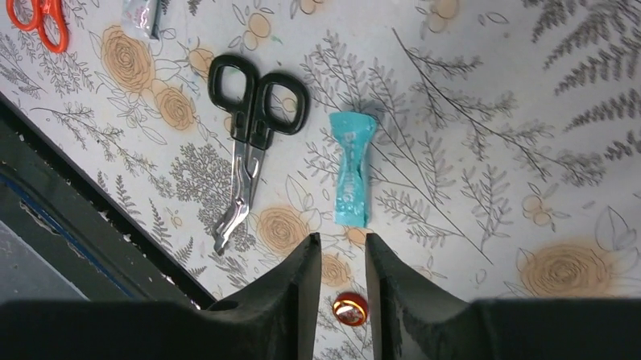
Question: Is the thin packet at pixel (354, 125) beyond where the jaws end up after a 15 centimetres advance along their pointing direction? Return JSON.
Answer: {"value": false}

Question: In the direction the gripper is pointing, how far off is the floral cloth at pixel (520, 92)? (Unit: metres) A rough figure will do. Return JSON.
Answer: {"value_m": 0.06}

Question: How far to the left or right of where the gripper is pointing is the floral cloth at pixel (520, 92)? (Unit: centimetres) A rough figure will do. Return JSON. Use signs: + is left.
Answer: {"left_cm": -8}

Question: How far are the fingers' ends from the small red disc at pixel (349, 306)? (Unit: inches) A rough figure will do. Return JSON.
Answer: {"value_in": 4}

